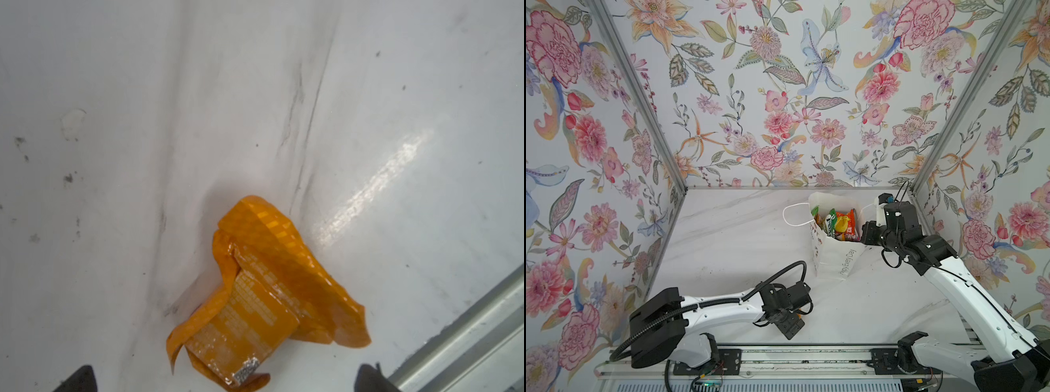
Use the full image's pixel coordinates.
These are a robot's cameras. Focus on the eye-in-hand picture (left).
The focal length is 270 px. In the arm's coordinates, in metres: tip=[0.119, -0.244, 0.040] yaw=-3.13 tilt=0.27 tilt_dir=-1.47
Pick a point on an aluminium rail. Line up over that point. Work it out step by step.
Aluminium rail: pixel (508, 348)
Where the gripper would land: (227, 361)
Offset right in the image: about 0.131 m
Offset up in the image: about -0.008 m (measured in the arm's xy plane; from this camera angle, the point appears above the landing spot)
Image right, in the arm's axes = (cos(yaw), sin(yaw)) = (cos(-3.13), sin(-3.13)) = (-1.000, -0.012)
Image up, in the arm's axes = (-sin(yaw), cos(yaw)) = (0.012, -1.000)
Move = offset right * image right + offset up * image up = 0.131 * (-1.000, -0.012) + (-0.008) * (0.012, -1.000) = (-0.131, 0.006) m
Goal = tip + move = (0.119, -0.244) + (-0.131, 0.006) = (-0.012, -0.238) m
Distance to move = sqrt((-0.131)^2 + 0.006^2) = 0.131 m
Lined up before moving (within 0.02 m)? 0.131 >= 0.02, so no
